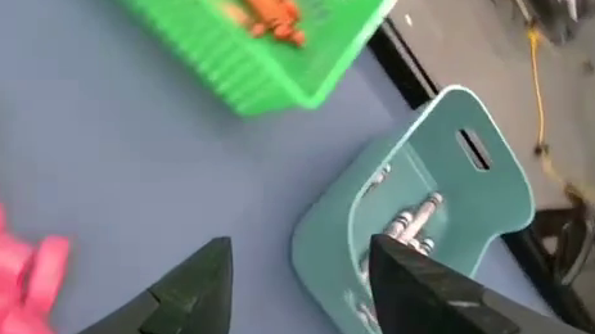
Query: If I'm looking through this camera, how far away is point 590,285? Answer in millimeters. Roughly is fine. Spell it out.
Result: Two thousand two hundred twenty-five millimetres.
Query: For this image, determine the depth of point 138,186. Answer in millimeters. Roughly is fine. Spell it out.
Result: One hundred eighty-nine millimetres.
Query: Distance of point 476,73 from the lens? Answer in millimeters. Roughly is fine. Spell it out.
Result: Two thousand seventy-four millimetres.
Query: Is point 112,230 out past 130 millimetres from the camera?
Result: Yes.
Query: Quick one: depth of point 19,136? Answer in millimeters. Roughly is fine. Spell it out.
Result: One hundred sixty-five millimetres.
